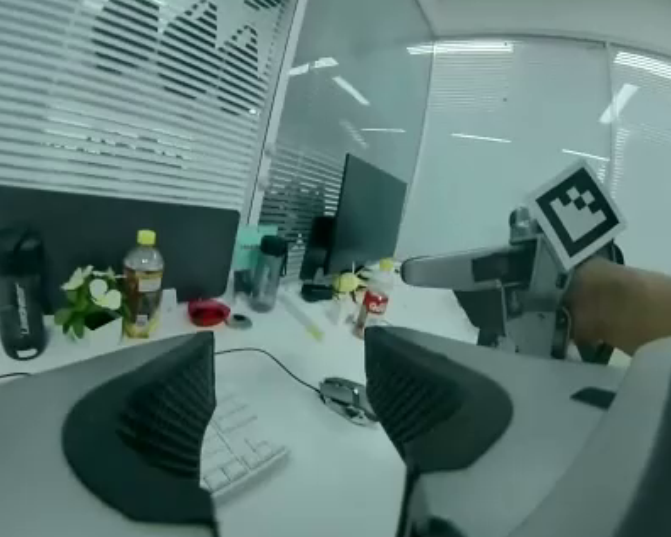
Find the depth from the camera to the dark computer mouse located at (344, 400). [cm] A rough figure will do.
43 cm

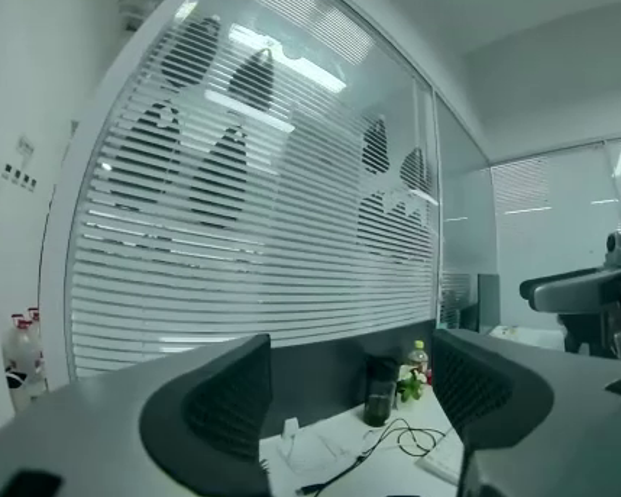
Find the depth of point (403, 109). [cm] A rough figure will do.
87 cm

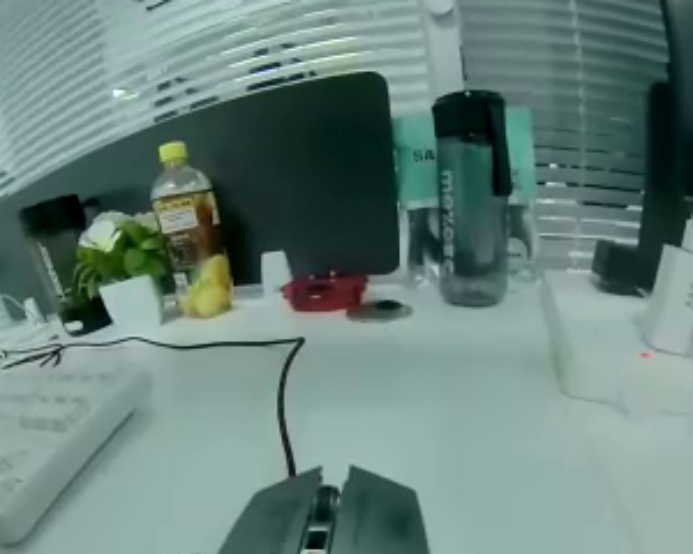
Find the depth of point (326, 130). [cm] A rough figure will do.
41 cm

